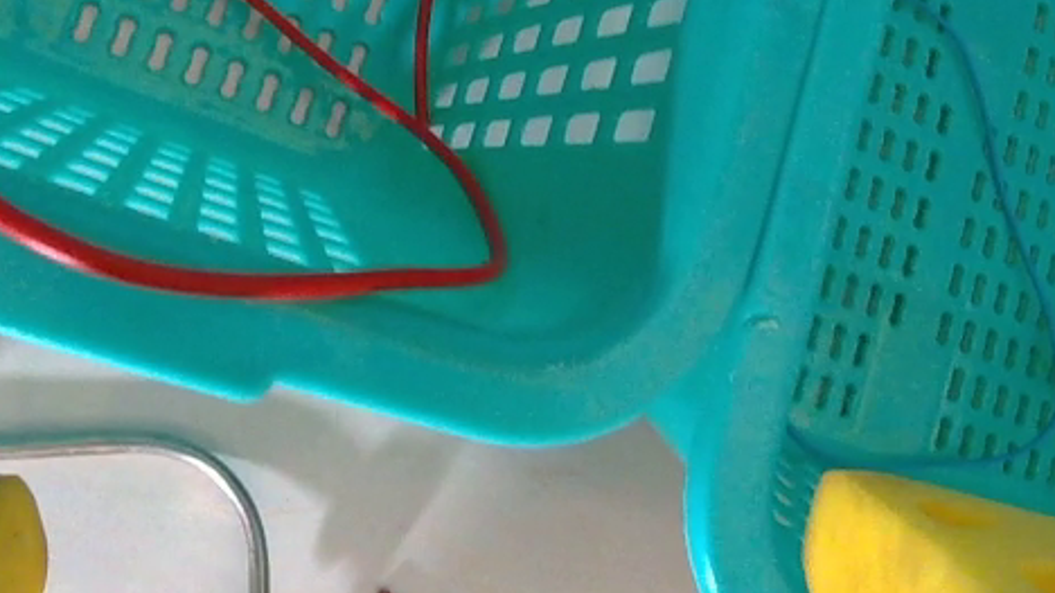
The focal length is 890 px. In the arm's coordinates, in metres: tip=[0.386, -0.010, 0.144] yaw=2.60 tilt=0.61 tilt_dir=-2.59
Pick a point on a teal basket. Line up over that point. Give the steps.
Teal basket: at (887, 339)
Going straight down, the gripper lands at: (262, 381)
Gap right in the image ≈ 0.182 m
Gap up in the image ≈ 0.003 m
Image right, in the arm's axes = (cos(yaw), sin(yaw)) = (cos(2.60), sin(2.60)) = (-0.857, 0.516)
Image up, in the arm's axes = (-sin(yaw), cos(yaw)) = (-0.516, -0.857)
Move = gap right * image right + gap up * image up = 0.182 * (-0.857, 0.516) + 0.003 * (-0.516, -0.857) = (-0.158, 0.091) m
Target = tip + move = (0.386, -0.010) + (-0.158, 0.091) = (0.228, 0.081) m
Distance to move = sqrt((-0.158)^2 + 0.091^2) = 0.182 m
Lined up already (within 0.02 m)? 0.182 >= 0.02, so no
